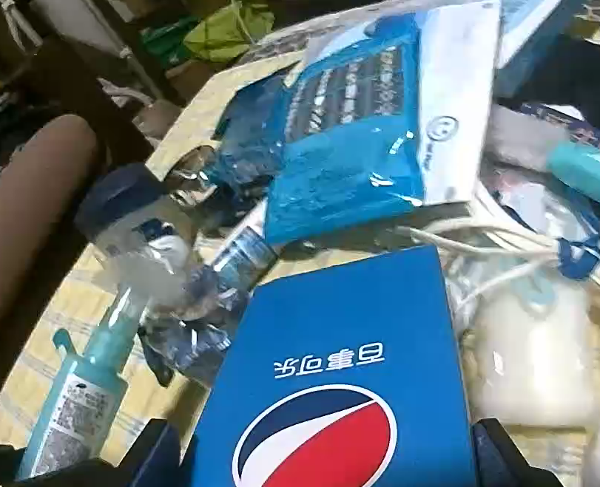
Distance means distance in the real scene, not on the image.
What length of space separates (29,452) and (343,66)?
10.99 inches

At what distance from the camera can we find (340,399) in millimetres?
110

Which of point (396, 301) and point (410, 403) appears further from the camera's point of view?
point (396, 301)

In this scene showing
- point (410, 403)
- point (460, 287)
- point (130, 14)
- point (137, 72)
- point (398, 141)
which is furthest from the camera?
point (130, 14)

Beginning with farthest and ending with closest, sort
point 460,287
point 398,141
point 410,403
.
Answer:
point 398,141 > point 460,287 > point 410,403

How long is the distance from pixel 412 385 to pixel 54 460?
0.499ft

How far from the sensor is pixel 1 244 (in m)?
0.706

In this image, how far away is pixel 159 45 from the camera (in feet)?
4.926

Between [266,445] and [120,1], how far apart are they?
1.920 m

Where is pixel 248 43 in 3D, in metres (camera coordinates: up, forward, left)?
(0.586, 1.236, 0.151)

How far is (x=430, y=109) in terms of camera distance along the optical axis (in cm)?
22.8

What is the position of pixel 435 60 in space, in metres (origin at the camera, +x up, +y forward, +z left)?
(0.109, 0.245, -0.077)

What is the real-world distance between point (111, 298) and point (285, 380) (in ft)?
0.858

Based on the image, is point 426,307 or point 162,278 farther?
point 162,278

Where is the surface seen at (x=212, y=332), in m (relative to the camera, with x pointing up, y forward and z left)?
(-0.039, 0.200, 0.040)

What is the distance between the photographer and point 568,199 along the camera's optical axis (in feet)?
0.622

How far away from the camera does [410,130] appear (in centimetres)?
22.2

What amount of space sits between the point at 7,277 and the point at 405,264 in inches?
31.07

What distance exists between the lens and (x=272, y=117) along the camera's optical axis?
0.978 feet

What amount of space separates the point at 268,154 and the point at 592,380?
0.720 ft

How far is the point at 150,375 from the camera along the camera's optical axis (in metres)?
0.267

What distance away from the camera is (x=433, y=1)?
11.24 inches

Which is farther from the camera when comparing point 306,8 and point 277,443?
point 306,8
